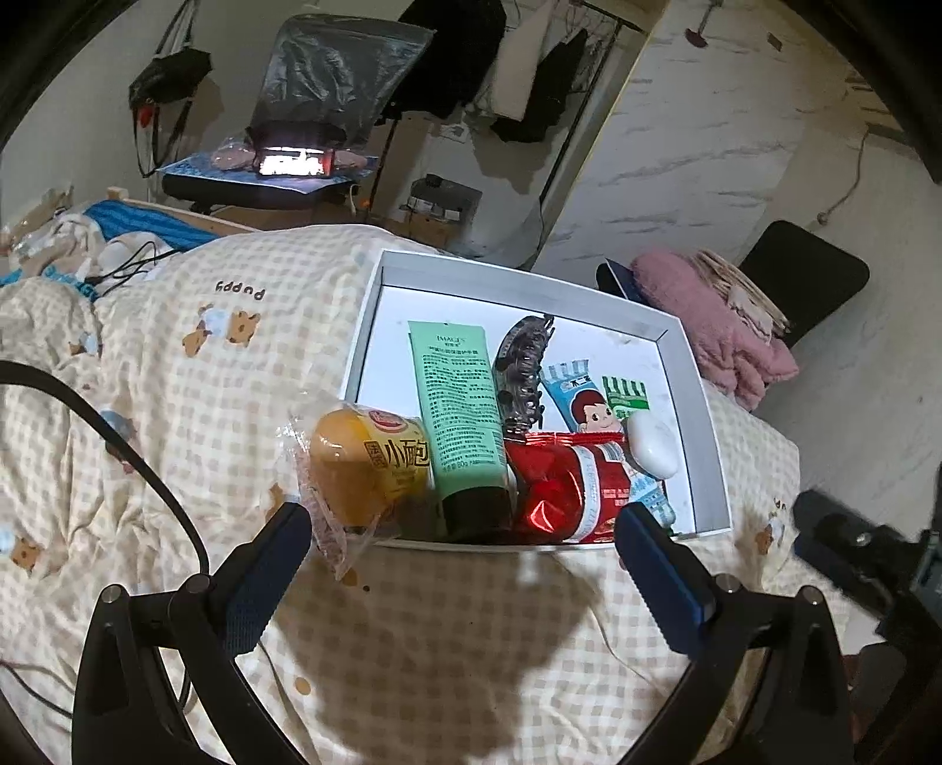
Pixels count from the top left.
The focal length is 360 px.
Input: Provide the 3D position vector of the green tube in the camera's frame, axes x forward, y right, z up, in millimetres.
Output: (198, -1, 0)
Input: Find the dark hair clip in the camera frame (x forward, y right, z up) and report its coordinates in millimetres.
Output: (228, 39, 22)
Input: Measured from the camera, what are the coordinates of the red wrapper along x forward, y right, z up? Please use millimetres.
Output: (176, 53, -45)
